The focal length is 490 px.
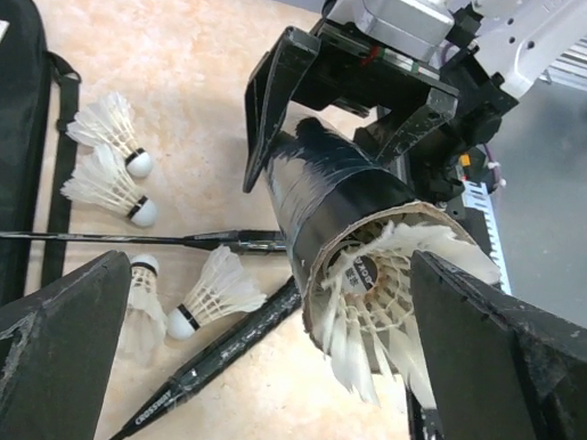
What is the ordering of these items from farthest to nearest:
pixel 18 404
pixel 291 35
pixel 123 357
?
pixel 123 357
pixel 291 35
pixel 18 404

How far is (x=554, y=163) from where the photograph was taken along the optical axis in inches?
28.92

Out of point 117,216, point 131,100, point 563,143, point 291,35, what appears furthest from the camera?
point 563,143

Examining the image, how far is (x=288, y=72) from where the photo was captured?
29.0cm

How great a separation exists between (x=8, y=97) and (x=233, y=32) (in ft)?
1.023

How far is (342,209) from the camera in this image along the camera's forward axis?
18.7 cm

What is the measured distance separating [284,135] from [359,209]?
16.4 centimetres

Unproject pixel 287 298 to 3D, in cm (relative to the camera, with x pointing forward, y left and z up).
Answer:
(45.8, 0.6, -7.2)

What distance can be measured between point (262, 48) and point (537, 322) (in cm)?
63.7

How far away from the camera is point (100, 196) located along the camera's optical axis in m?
0.441

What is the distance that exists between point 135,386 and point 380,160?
0.866ft

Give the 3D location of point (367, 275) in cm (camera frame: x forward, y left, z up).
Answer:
(19.1, -2.8, -2.1)

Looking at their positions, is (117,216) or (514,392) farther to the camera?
(117,216)

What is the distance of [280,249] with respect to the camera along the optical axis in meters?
0.483

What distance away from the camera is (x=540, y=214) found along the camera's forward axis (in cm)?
66.5

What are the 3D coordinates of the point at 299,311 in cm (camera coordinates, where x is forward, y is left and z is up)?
(48.0, -0.5, -8.8)

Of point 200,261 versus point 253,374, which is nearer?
point 253,374

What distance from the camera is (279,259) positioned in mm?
502

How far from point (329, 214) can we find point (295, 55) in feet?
0.420

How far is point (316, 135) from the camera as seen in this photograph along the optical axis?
30.0 cm

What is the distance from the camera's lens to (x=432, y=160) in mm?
620

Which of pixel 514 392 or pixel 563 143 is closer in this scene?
pixel 514 392

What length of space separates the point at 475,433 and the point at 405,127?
23.7 centimetres
